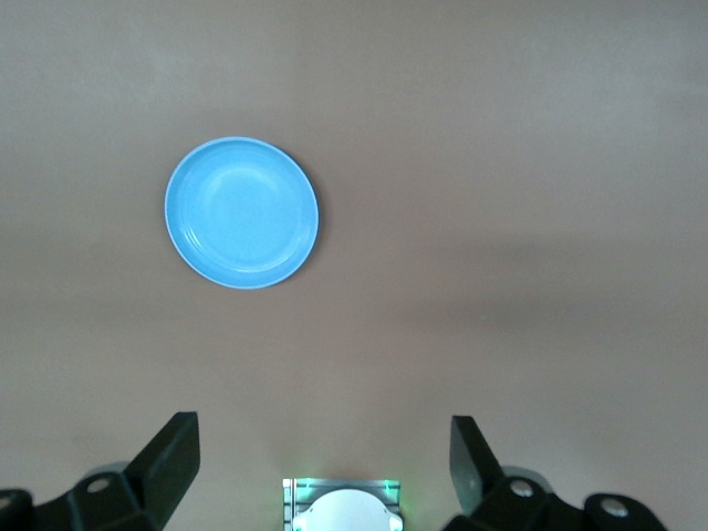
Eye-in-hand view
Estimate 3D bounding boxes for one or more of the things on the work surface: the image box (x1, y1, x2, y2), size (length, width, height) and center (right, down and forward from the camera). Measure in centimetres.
blue plate: [165, 137, 319, 289], [19.4, 19.4, 1.9], [-14.7, -6.7, 57.2] cm

